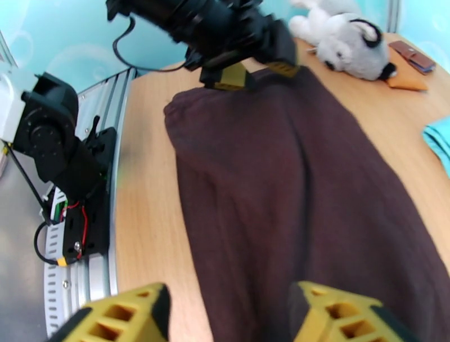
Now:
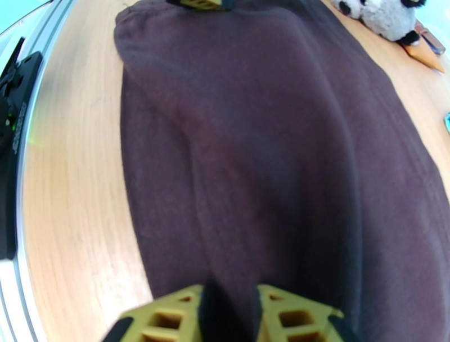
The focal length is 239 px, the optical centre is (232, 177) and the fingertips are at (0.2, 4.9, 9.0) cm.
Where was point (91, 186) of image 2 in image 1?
[163, 210]
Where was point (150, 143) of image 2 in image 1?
[195, 189]
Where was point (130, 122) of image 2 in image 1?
[184, 176]
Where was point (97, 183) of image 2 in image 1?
[167, 209]
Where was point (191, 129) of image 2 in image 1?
[216, 182]
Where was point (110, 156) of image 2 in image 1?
[174, 195]
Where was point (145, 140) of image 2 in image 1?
[192, 187]
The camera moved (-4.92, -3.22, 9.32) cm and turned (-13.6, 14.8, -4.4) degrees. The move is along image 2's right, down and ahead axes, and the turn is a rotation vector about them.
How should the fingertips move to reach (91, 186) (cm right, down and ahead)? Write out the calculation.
Same point in image 1: (163, 210)
Lens distortion: small
With the camera's turn undone = (163, 210) rotated by (13.6, -14.8, 4.4) degrees = (89, 145)
Parallax in y = 145 - 186 = -41 px
Pixels from centre = 145 - 177 = -32 px
Depth = (focal length * move down - pixels from centre * move ahead) / parallax = (239 * (-3.22) - (-32) * 9.32) / (-41) = (-769.58 - (-298.24)) / (-41) = -471.34 / (-41) = 11.5 cm
Right of the camera ~ -7.8 cm
Down from the camera ~ 0.5 cm
Offset = (right, down, depth) - fingertips = (-7.8, 0.5, 11.5) - (0.2, 4.9, 9.0) = (-8.0, -4.4, 2.5) cm
Would the fingertips close on that exact spot? no
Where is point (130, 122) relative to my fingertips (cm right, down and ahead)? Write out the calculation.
Same point in image 1: (184, 176)
Lens distortion: too large to triangulate
Estimated depth ~ 12.5 cm
Right of the camera ~ -5.8 cm
Down from the camera ~ -3.2 cm
Offset = (right, down, depth) - fingertips = (-5.8, -3.2, 12.5) - (0.2, 4.9, 9.0) = (-6.0, -8.1, 3.5) cm
Would the fingertips close on that exact spot? no
